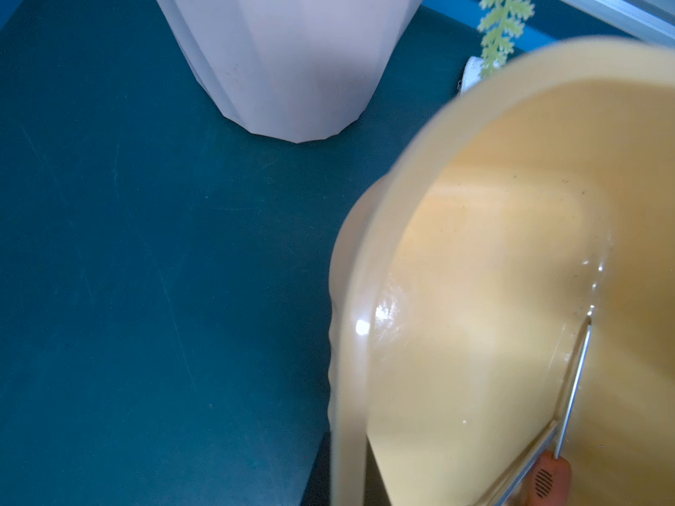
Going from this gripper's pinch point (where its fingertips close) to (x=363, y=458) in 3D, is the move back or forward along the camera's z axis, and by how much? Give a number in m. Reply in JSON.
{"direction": "back", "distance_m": 0.027}

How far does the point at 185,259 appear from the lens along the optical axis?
19.3 cm

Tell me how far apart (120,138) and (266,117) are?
0.346ft

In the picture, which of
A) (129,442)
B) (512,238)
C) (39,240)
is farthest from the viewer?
(39,240)

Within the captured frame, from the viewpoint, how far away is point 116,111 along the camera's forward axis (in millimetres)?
213

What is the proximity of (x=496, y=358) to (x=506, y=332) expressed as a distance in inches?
0.53

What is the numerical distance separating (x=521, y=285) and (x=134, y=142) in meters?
0.262

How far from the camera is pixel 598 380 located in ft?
0.457

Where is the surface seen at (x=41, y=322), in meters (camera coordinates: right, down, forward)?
(-0.175, 0.039, 0.172)

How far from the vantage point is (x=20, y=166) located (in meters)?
0.193

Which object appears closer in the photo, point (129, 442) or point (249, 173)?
point (129, 442)

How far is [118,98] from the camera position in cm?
21.6

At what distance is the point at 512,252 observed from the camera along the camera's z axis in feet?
0.442

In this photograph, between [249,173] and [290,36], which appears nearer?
[290,36]

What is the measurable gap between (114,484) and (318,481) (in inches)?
6.40

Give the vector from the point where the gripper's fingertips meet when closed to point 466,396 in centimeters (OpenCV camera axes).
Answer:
(6.4, 1.5, 4.8)

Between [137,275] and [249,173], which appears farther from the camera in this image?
[249,173]

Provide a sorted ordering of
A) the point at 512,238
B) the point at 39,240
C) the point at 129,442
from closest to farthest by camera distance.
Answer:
1. the point at 512,238
2. the point at 129,442
3. the point at 39,240

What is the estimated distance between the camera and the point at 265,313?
0.192 metres

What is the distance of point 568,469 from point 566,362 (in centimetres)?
5.0

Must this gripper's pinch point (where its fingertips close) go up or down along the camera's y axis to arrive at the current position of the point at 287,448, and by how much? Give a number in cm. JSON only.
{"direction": "down", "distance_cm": 5.9}

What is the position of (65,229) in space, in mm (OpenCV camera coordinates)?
(-174, -14, 187)

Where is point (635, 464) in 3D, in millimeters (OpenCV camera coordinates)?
(139, 92, 123)

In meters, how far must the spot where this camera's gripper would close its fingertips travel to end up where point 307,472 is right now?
0.108

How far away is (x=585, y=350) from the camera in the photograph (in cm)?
14.4

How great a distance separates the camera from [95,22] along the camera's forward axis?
0.229 m
